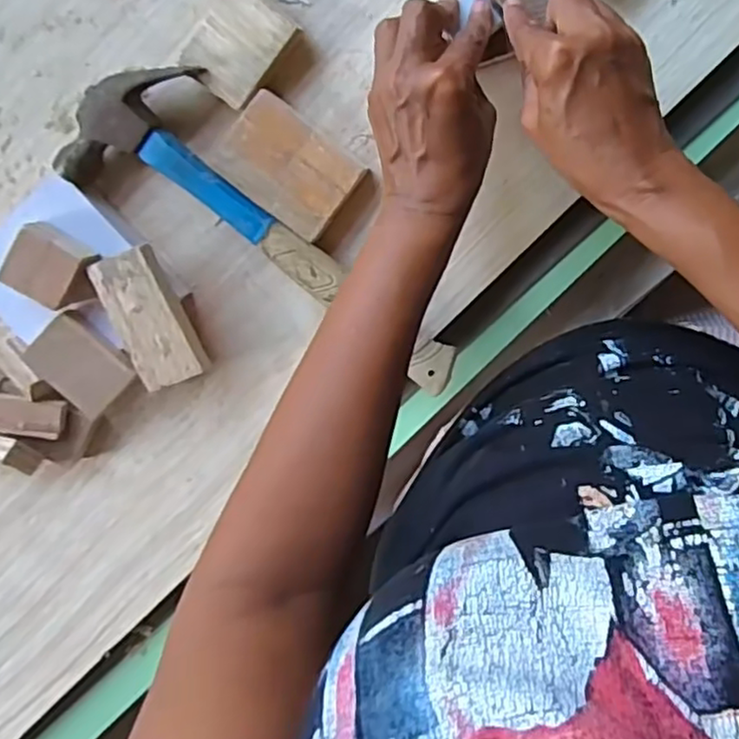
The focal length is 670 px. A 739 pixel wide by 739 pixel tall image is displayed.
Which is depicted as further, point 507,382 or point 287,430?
point 507,382

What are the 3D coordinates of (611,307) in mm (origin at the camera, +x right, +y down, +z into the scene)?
(184, -47, 478)

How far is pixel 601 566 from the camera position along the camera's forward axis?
0.637 feet

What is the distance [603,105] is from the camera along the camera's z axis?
0.277 meters

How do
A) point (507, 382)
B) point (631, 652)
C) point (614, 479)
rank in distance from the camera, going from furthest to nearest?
point (507, 382) > point (614, 479) > point (631, 652)

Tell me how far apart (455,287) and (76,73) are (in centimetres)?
28.2

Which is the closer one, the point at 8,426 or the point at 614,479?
the point at 614,479

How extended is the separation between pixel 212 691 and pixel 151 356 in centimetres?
24.3

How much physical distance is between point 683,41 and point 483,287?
0.671ft

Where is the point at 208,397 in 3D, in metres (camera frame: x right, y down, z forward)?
(-0.106, 0.014, 0.503)

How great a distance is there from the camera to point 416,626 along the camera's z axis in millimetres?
197

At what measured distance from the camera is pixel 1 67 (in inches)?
17.95

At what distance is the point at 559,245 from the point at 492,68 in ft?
0.416

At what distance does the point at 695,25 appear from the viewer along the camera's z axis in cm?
35.5

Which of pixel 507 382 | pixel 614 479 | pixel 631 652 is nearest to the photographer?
pixel 631 652

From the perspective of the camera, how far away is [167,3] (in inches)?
16.51

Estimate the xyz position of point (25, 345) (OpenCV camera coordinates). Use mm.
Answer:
(-218, -23, 491)

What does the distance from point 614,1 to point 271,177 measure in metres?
0.243

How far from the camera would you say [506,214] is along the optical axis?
1.398 ft

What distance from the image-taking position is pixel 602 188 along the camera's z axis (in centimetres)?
29.4

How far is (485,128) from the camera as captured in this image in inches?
13.16

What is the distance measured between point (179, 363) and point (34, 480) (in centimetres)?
16.1

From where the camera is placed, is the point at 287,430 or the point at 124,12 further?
the point at 124,12
